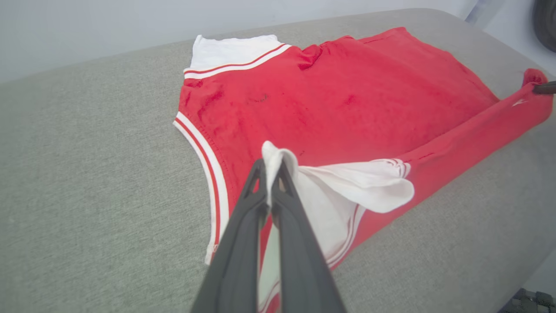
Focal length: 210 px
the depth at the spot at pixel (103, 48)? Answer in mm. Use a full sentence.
The spot at pixel (103, 48) is at a depth of 437 millimetres.
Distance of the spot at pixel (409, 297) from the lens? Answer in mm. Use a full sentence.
Relative to the camera, the spot at pixel (409, 297) sits at a depth of 171 millimetres.
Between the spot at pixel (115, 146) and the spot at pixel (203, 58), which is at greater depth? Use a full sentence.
Of the spot at pixel (115, 146) and the spot at pixel (203, 58), the more remote from the camera is the spot at pixel (203, 58).
